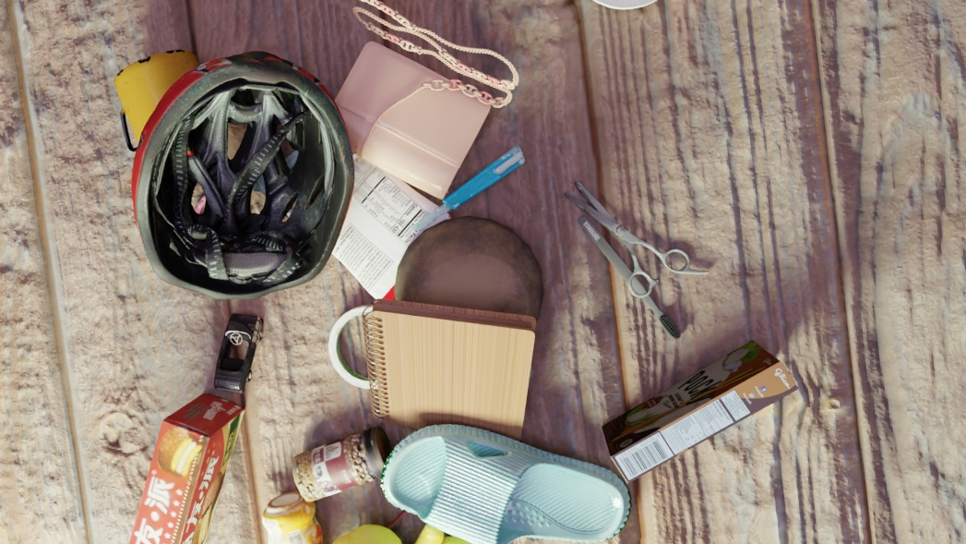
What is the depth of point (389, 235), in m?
0.93
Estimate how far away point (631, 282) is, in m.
0.91
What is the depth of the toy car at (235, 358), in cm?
97.4
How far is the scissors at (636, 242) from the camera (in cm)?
91.2
